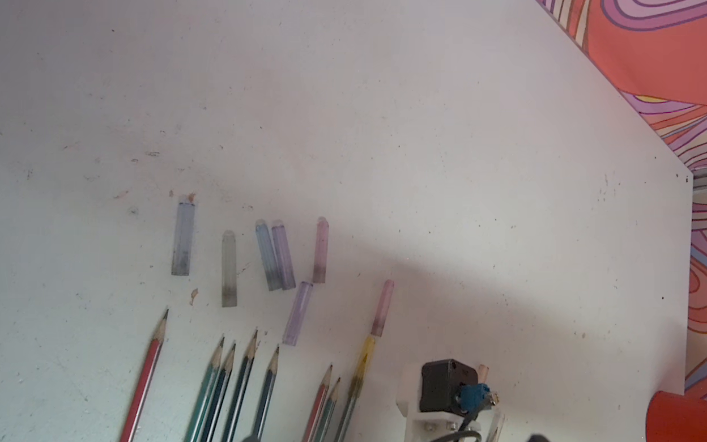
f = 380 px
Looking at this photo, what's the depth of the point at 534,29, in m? roughly 0.499 meters
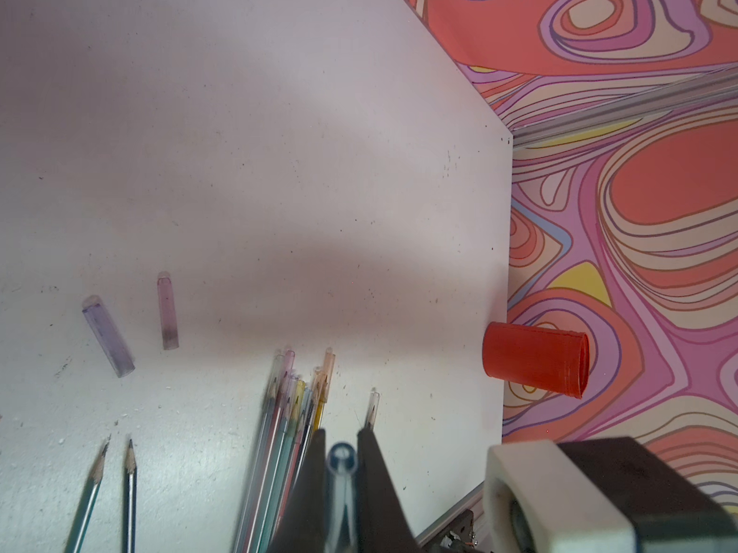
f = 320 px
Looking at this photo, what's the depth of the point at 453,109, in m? roughly 0.546 meters
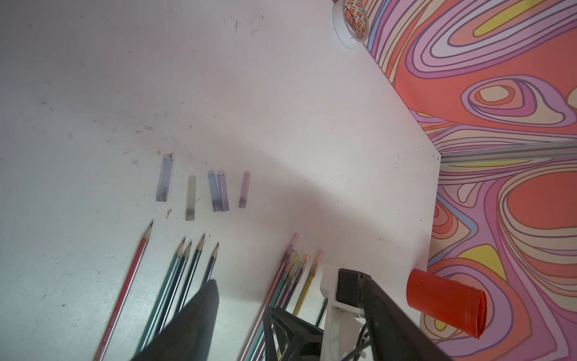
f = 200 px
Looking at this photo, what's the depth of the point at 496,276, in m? roughly 0.580 meters
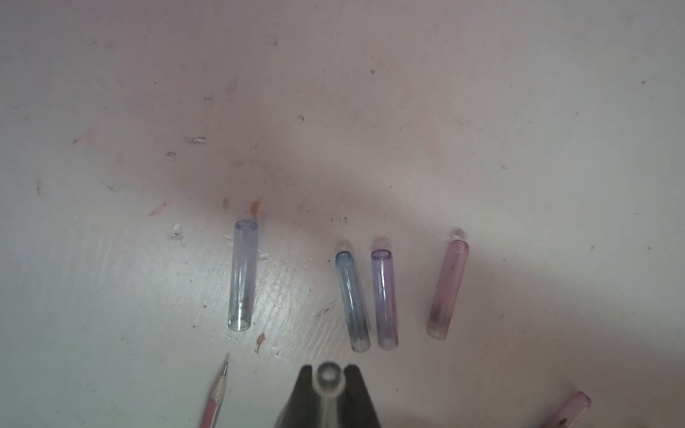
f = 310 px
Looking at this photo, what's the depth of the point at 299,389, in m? roughly 0.082 meters
